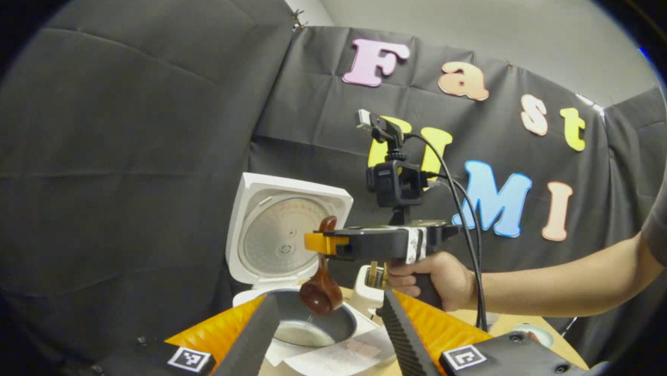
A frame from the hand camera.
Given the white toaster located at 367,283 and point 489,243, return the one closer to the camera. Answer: the white toaster located at 367,283
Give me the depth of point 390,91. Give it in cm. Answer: 102.7 centimeters
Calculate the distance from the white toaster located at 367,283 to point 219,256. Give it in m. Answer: 0.697 meters
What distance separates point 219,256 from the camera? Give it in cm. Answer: 95.7 centimeters
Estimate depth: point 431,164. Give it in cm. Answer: 97.4 centimeters
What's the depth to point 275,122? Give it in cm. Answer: 106.6 centimeters
